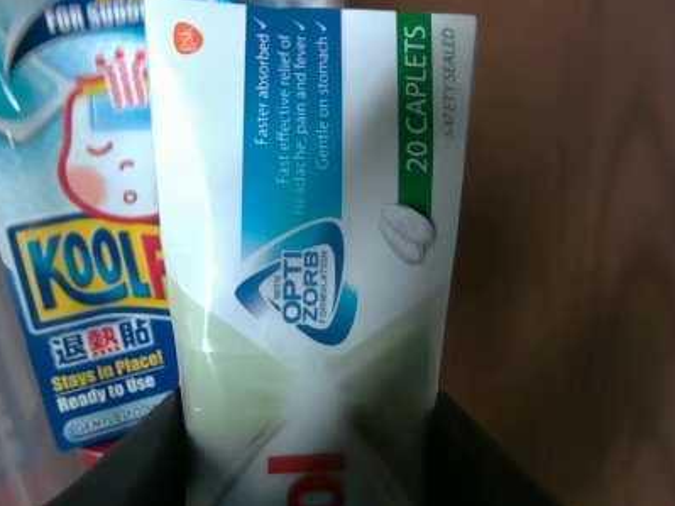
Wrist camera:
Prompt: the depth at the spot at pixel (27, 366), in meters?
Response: Approximately 0.231 m.

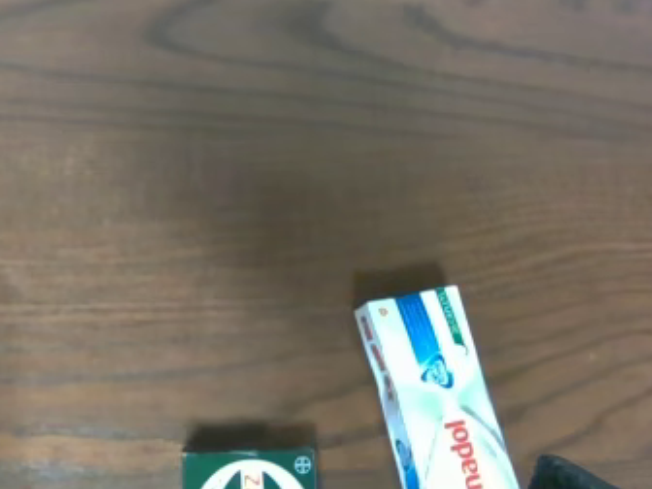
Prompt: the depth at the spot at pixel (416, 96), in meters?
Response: Approximately 0.408 m.

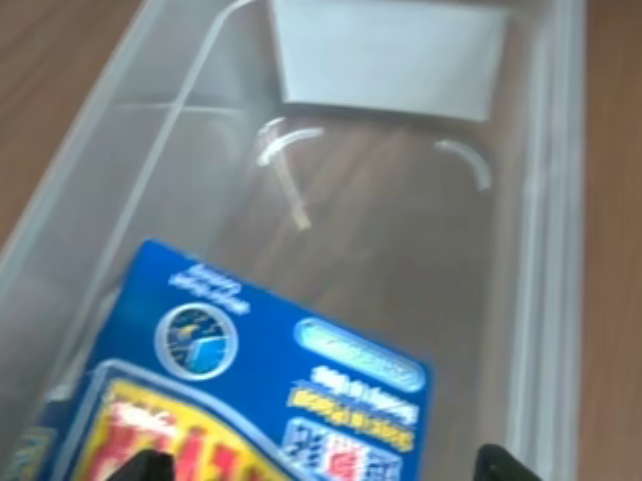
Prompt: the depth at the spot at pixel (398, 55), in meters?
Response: Approximately 0.257 m.

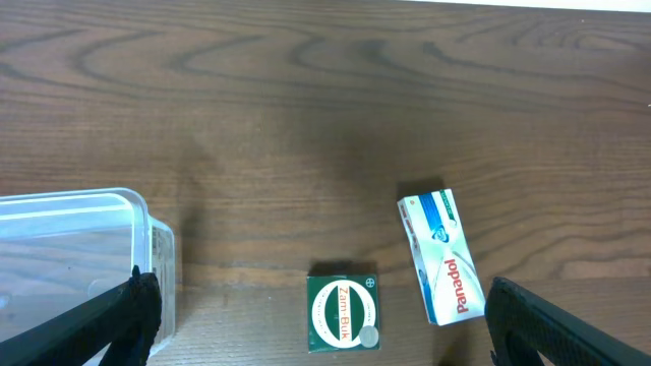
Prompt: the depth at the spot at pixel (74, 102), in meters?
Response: Approximately 0.343 m.

